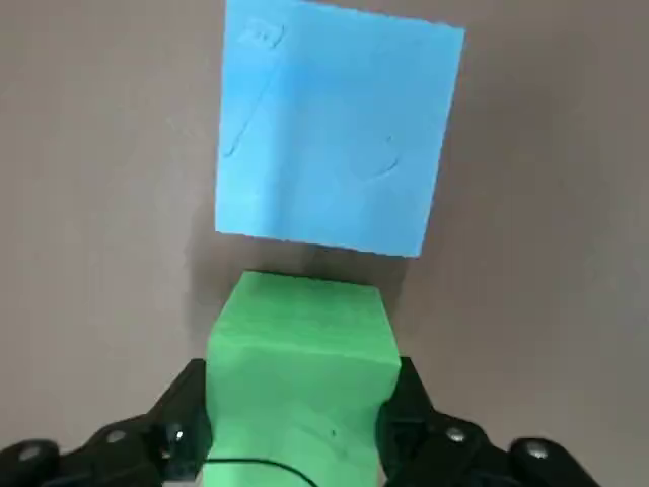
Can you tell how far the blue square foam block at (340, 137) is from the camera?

About 10.4 cm

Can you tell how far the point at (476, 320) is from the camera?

About 18.4 cm

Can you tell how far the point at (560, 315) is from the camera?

About 18.4 cm

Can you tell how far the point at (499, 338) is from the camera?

About 18.7 cm

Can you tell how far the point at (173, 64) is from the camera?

About 14.9 cm

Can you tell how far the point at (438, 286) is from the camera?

About 17.8 cm

